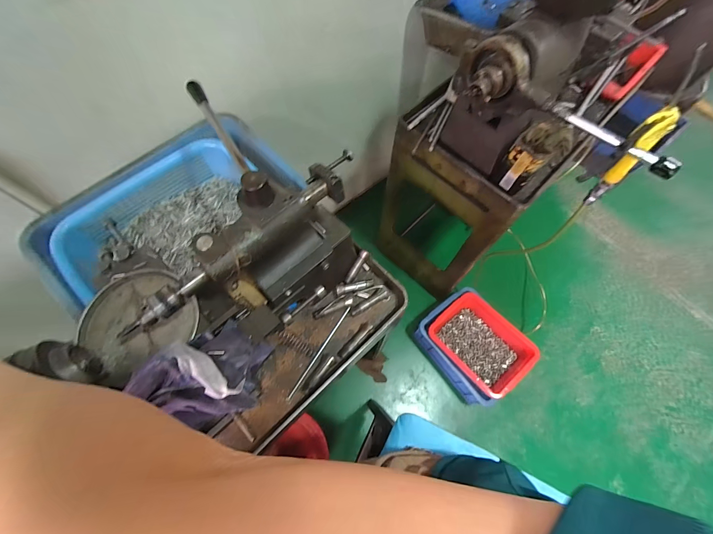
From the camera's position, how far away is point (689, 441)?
1.127 meters

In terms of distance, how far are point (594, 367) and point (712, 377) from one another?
467mm

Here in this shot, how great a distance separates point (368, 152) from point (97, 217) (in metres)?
0.948

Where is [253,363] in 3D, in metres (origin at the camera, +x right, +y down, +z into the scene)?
(-0.117, 0.111, 0.353)

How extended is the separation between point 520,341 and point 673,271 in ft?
3.204

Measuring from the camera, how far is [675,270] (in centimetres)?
142.8

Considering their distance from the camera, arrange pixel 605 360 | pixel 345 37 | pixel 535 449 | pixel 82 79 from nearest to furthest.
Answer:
1. pixel 82 79
2. pixel 345 37
3. pixel 535 449
4. pixel 605 360

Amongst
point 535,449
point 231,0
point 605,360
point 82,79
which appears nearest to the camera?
point 82,79

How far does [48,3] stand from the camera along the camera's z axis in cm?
43.0

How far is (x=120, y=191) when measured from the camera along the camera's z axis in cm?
55.7

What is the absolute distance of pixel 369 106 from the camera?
1.057 metres

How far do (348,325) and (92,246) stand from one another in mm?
460

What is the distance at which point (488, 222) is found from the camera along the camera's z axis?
0.784 m

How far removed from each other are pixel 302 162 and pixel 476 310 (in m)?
0.820

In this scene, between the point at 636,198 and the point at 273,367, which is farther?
the point at 636,198

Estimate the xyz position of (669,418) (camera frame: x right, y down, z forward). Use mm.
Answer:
(1172, 567, 1155)

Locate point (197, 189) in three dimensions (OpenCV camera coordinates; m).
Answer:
(-0.322, -0.158, 0.626)

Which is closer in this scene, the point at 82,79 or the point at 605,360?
the point at 82,79

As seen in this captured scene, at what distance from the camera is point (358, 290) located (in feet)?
1.980

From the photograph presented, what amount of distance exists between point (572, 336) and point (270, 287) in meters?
1.332

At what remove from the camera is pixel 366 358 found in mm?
1170

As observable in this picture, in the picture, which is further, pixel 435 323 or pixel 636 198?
pixel 636 198

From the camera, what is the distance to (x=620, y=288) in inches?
53.86
